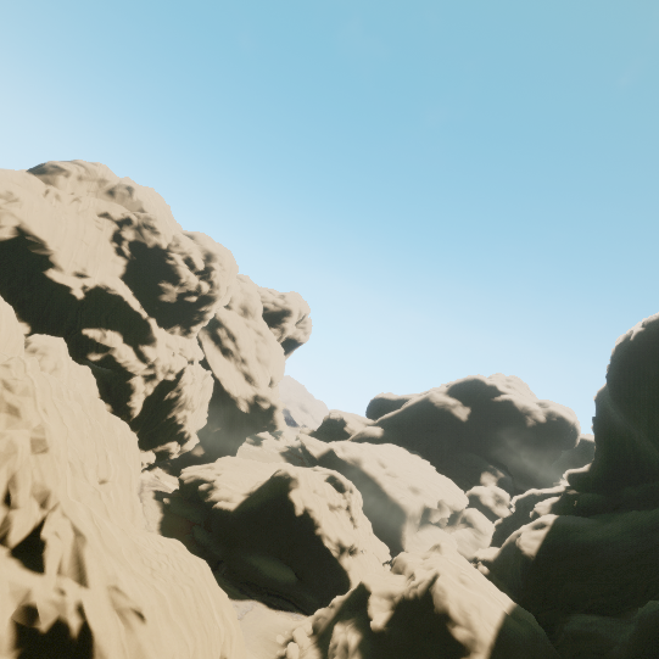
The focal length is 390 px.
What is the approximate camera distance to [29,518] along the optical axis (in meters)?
12.8

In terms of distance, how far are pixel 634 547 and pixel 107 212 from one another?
73392 millimetres

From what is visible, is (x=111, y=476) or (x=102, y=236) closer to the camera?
(x=111, y=476)

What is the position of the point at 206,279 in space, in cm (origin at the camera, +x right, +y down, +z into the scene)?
(-2086, -844, 6407)

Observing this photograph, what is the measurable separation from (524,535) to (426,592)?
17.7 meters

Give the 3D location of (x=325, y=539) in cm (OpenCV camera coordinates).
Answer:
(-58, 2243, 4245)

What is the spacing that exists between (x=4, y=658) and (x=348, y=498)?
42.4 m

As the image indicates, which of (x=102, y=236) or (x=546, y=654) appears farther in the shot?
(x=102, y=236)

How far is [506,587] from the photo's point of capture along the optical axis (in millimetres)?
41329

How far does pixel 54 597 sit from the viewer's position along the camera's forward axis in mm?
11239

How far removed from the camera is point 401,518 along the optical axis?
72612 mm

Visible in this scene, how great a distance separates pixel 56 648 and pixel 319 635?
1117 inches

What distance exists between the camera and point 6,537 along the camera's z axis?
1219cm

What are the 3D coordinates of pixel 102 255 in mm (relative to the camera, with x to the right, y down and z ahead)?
(-32878, -10772, 54198)

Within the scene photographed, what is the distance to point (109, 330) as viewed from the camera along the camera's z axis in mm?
52157

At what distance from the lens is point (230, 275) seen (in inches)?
2730

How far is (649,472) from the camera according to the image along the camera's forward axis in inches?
1794

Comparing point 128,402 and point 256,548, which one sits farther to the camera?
point 128,402

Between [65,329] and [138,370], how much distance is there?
10.6 meters

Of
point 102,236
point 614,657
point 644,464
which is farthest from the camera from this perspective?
point 102,236

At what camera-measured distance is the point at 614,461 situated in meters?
49.2

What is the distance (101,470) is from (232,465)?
31.2 meters

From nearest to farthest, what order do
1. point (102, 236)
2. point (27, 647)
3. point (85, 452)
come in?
point (27, 647) → point (85, 452) → point (102, 236)
